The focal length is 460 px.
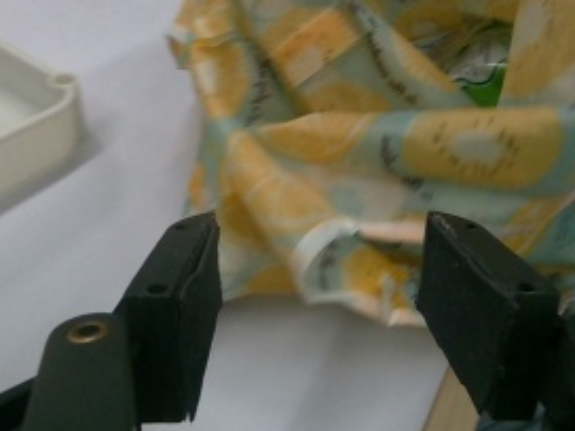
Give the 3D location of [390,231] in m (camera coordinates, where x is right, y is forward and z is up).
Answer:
(0.041, 0.187, -0.006)

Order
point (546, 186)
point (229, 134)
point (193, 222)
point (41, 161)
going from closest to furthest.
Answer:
point (193, 222)
point (546, 186)
point (229, 134)
point (41, 161)

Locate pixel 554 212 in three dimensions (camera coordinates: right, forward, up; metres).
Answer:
(0.107, 0.185, 0.001)

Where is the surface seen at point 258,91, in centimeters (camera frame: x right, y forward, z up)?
(-1.4, 22.3, 6.0)

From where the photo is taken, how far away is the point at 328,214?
0.184 metres

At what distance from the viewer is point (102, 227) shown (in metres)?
0.251

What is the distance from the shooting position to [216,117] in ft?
0.677

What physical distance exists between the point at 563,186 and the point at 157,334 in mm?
166

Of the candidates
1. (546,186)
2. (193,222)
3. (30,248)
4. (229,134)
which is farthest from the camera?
(30,248)

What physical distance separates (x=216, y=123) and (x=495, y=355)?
0.160 m

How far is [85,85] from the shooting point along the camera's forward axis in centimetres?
34.1

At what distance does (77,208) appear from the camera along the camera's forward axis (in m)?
0.258

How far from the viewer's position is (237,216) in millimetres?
200

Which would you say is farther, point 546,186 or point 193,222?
point 546,186

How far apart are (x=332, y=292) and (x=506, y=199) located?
3.08 inches

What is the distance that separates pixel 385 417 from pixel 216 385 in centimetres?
7.7

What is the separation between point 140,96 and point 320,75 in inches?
6.98

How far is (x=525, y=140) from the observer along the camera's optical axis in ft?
0.557

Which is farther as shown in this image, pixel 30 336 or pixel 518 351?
pixel 30 336

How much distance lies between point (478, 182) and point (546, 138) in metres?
0.028

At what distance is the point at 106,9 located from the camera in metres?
0.428

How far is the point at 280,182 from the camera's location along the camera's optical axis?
0.616 feet

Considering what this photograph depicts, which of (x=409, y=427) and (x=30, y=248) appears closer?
(x=409, y=427)
